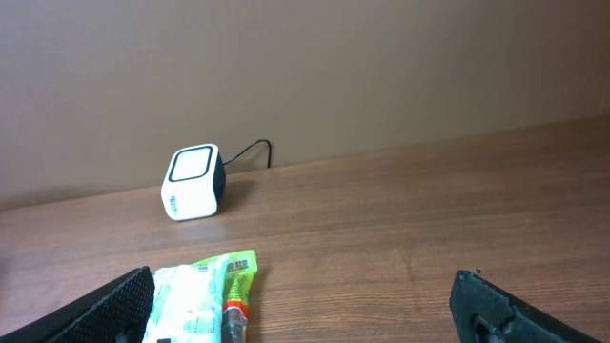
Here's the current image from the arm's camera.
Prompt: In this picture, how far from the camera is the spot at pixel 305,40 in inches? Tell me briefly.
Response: Close to 21.2 inches.

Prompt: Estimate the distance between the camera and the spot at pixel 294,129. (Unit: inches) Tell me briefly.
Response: 24.1 inches.

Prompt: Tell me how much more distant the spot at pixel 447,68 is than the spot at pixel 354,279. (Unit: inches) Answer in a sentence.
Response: The spot at pixel 447,68 sits 8.2 inches further back.

